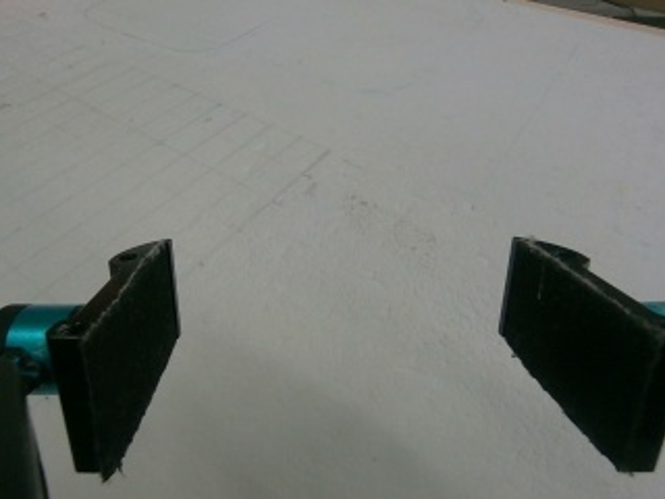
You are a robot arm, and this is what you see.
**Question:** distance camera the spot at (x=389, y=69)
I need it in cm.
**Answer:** 29.9cm.

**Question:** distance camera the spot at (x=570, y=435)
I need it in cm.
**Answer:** 14.4cm.

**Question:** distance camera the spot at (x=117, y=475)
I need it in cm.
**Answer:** 12.5cm.

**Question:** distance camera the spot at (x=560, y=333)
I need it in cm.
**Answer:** 8.6cm.

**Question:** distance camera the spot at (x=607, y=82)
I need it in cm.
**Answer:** 29.9cm.

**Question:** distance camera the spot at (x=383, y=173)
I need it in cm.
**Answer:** 22.5cm.

